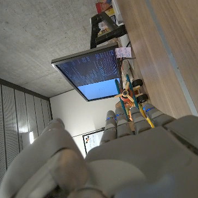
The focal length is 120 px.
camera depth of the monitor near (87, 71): 0.76 m.
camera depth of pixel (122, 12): 0.60 m.
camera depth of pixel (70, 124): 2.51 m.
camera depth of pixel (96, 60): 0.68 m.
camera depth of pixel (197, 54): 0.19 m.
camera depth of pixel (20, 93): 1.97 m.
